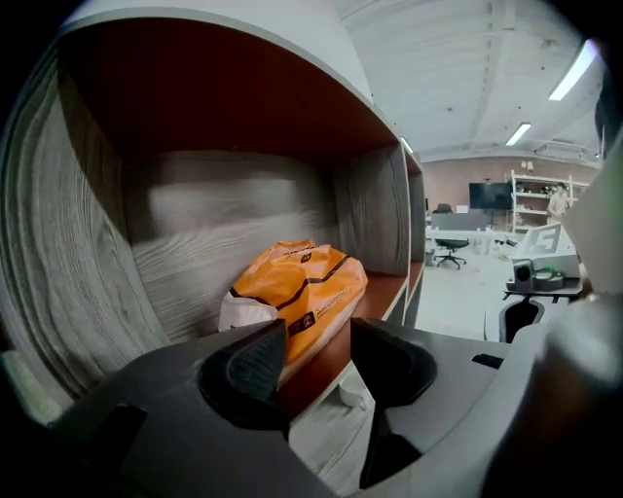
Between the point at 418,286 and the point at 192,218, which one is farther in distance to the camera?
the point at 418,286

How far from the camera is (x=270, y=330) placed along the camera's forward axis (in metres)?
0.076

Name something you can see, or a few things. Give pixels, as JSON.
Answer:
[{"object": "pack", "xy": [297, 288]}]

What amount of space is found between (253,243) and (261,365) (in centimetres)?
13.6

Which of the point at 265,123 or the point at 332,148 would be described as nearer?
the point at 265,123

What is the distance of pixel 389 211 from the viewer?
207 millimetres

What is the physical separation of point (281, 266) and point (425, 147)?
4.548 meters

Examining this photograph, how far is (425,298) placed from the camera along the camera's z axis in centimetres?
156.8

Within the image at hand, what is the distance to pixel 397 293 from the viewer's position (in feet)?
0.580

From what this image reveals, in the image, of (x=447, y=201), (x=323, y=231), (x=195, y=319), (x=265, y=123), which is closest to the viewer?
(x=265, y=123)

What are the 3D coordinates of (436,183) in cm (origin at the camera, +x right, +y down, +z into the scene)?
(305.4, -165.2, 289.5)

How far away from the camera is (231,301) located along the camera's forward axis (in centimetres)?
11.1

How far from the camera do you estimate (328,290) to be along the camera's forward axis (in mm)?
132

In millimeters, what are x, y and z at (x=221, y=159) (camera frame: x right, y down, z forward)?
(-103, -100, 133)

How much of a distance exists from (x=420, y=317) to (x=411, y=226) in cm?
148.3

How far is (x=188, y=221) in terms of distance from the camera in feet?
0.390

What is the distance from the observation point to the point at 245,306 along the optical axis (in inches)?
4.25

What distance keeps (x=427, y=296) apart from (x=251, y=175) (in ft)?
7.301
